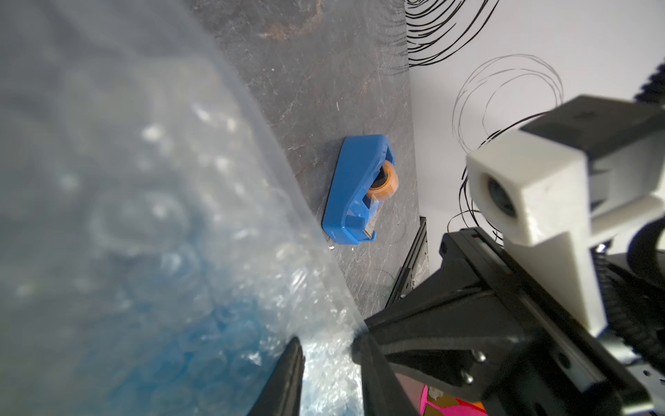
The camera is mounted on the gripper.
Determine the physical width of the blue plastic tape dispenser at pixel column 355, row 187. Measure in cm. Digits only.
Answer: 7
